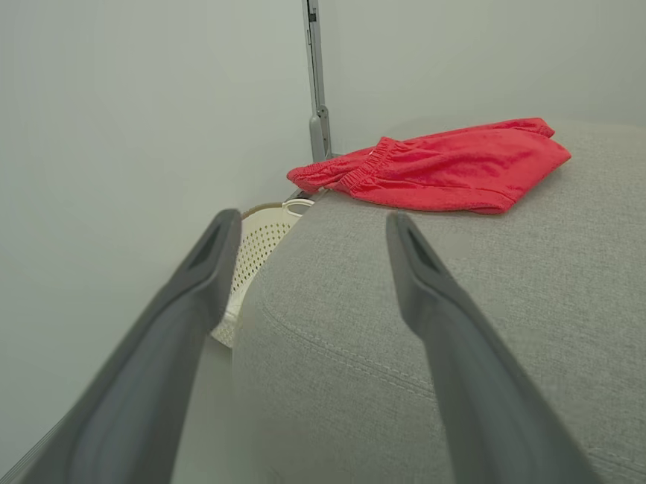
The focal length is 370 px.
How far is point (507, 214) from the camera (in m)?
0.335
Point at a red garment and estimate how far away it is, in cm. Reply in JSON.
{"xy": [445, 167], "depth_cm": 37.4}
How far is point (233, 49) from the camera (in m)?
0.685
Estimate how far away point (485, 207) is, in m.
0.332
